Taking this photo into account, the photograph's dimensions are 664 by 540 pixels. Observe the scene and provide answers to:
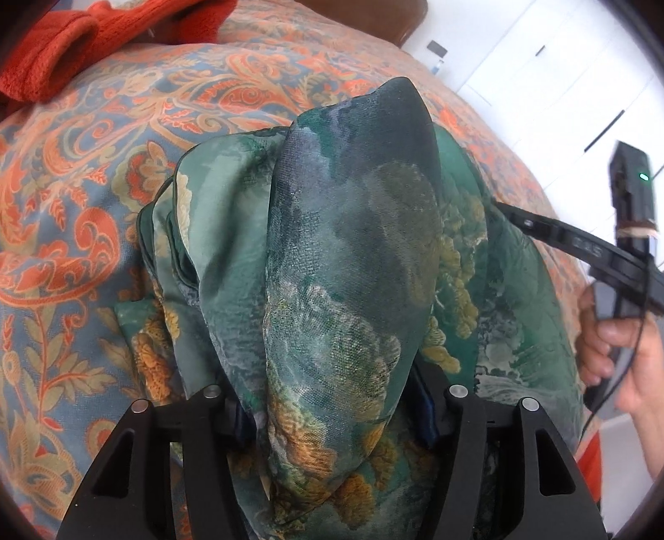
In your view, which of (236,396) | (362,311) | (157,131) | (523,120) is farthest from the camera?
(523,120)

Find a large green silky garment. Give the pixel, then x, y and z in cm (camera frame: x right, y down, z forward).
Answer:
[353,258], at (0.4, -0.2, 5.3)

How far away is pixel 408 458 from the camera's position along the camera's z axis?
7.3cm

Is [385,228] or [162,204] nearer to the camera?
[385,228]

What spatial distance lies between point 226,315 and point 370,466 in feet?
0.239

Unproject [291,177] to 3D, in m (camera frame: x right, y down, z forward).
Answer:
(-0.010, -0.022, 0.059)

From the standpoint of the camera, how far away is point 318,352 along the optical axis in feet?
0.176

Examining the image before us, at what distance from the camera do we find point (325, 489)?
0.194ft

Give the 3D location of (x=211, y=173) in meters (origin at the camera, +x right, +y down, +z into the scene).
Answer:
(-0.042, -0.034, 0.079)

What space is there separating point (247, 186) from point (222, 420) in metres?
0.077

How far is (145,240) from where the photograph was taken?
3.61 inches

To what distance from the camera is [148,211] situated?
0.309 ft

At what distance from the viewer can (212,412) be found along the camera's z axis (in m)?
0.064

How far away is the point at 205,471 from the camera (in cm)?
4.3

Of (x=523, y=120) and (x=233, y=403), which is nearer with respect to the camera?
(x=233, y=403)

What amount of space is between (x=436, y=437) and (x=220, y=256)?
0.087 m

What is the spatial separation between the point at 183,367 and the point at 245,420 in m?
0.034

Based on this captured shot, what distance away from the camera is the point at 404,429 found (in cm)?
7.6
